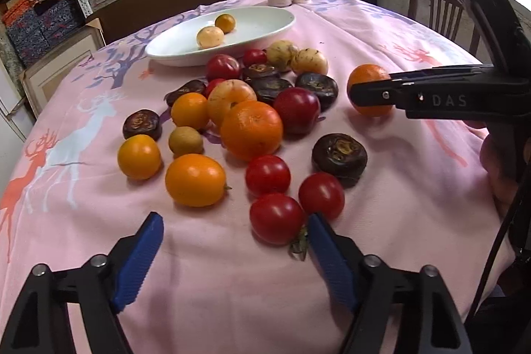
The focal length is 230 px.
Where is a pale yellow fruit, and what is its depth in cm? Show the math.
Location: (185, 140)
Opposite edges: (168, 142), (202, 138)
Size in pixels = √((202 - 168)² + (142 - 138)²) = 34 px
True size ≈ 2.8 cm
Depth = focal length × true size / size in pixels = 230 × 2.8 / 34 = 18.9 cm
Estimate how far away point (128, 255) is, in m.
0.075
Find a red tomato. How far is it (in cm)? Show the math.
Location: (277, 217)
Opposite edges: (264, 241), (286, 195)
Size in pixels = √((286 - 264)² + (241 - 195)²) = 51 px
True size ≈ 2.8 cm
Depth = focal length × true size / size in pixels = 230 × 2.8 / 51 = 12.6 cm
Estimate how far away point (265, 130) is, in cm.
15.2
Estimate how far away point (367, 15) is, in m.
0.340
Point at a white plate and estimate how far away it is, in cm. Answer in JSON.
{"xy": [175, 47], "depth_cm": 36.4}
